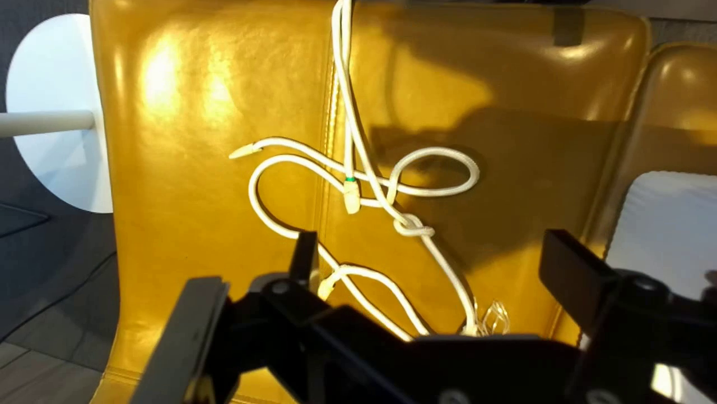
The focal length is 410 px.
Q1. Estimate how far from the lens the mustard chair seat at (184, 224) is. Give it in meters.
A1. 0.404 meters

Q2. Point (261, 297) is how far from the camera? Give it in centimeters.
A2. 11.2 centimeters

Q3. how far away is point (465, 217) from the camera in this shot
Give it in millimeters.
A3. 339 millimeters

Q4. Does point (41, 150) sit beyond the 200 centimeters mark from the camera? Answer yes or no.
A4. No

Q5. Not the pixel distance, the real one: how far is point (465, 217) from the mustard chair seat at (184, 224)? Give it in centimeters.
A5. 26.7 centimeters

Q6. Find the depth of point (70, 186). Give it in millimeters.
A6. 1325 millimeters

